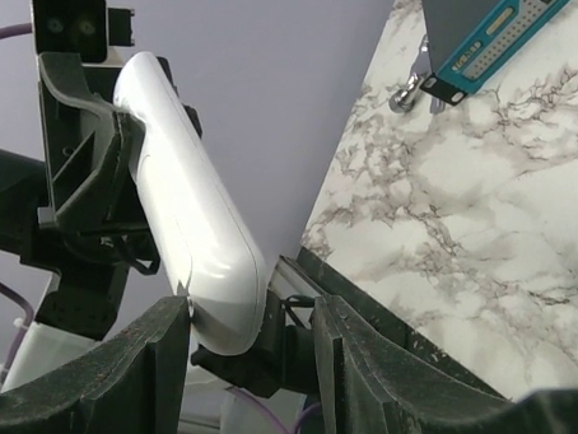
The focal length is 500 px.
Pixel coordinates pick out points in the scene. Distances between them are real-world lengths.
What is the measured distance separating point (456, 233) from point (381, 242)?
113mm

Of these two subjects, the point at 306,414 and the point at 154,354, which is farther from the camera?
the point at 306,414

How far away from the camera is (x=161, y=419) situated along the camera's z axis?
0.348 ft

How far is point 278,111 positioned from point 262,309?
607 mm

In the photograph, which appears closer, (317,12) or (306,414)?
(306,414)

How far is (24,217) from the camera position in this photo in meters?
0.325

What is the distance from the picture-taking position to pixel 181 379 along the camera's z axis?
130 mm

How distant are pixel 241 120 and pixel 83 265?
0.405m

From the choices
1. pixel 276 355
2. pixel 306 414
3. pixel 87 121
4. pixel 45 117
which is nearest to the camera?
pixel 87 121

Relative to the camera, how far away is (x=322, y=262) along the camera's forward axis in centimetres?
63.9

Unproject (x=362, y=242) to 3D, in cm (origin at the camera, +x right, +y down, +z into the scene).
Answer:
(8.0, 2.9, 55.5)

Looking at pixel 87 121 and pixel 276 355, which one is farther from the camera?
pixel 276 355

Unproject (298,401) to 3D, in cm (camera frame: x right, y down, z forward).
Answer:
(1.1, 21.1, 56.1)

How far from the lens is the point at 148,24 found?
0.664 meters

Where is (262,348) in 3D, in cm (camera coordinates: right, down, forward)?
(-2.2, 11.2, 42.1)

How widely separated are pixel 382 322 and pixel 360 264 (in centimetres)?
8.7

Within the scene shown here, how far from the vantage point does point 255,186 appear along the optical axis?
738mm

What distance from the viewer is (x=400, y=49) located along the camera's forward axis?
0.634 m

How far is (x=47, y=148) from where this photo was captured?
252mm

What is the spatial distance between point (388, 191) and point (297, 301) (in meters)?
0.152

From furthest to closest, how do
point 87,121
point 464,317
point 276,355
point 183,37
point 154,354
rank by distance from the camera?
point 183,37 → point 276,355 → point 464,317 → point 87,121 → point 154,354

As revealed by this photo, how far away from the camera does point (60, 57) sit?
10.59 inches
